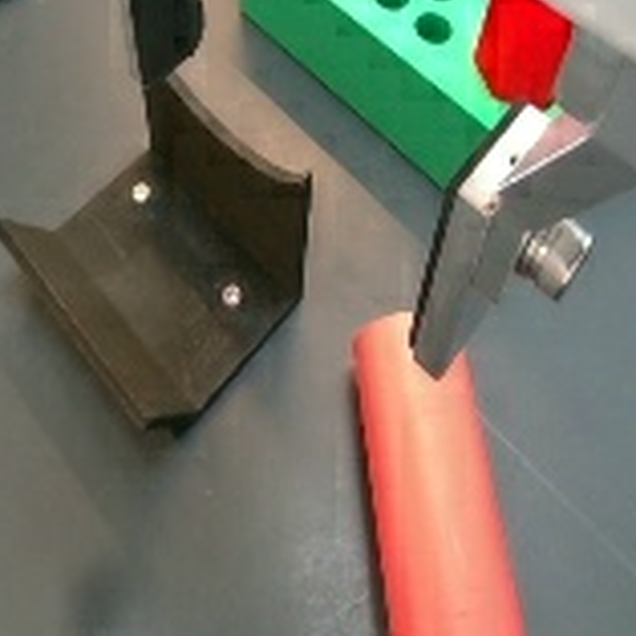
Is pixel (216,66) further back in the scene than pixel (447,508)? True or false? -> True
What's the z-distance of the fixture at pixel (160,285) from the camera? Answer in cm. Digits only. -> 33.3
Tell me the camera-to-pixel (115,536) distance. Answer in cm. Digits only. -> 28.4
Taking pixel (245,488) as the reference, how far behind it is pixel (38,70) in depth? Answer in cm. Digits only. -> 10.4
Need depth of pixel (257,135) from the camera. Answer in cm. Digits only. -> 39.4
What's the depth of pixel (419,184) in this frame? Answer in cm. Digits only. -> 38.7
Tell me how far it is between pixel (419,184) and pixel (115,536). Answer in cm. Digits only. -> 22.9
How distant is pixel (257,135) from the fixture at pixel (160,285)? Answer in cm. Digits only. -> 10.5
